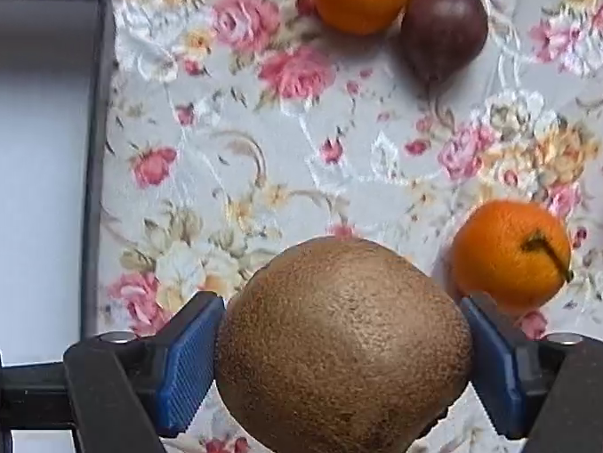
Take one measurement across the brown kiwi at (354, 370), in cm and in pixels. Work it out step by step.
Real span ≈ 4.5 cm
Endpoints: (254, 274), (423, 435)
Apparent span = √((423 - 254)² + (435 - 274)²) = 233 px
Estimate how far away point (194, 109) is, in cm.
23.8
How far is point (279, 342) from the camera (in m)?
0.118
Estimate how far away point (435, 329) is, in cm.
11.9
